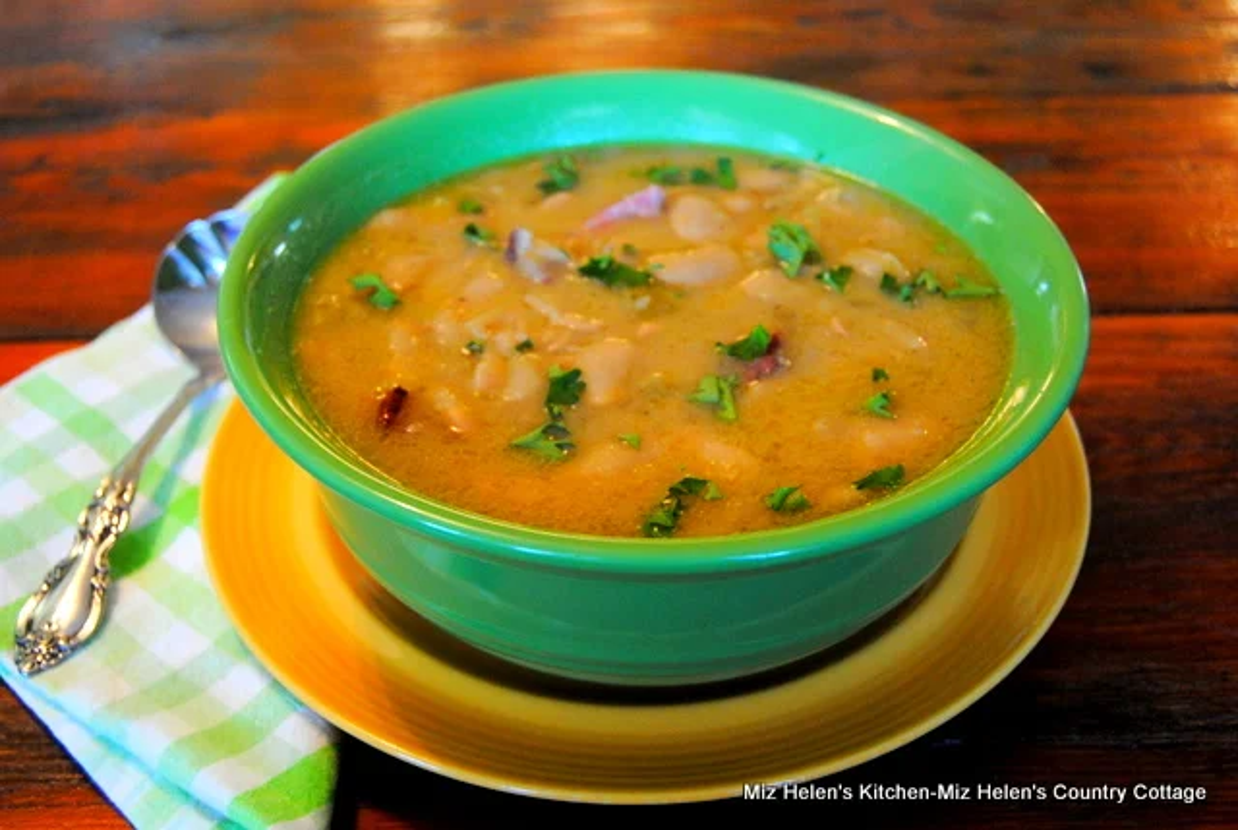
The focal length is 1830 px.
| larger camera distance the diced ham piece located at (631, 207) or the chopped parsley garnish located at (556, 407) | the diced ham piece |
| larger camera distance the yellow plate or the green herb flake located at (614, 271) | the green herb flake |
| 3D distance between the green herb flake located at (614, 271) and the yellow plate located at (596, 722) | 4.5 in |
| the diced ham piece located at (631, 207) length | 0.8 in |
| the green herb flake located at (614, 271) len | 0.7 in |
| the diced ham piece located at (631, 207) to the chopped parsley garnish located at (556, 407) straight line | 3.2 in |
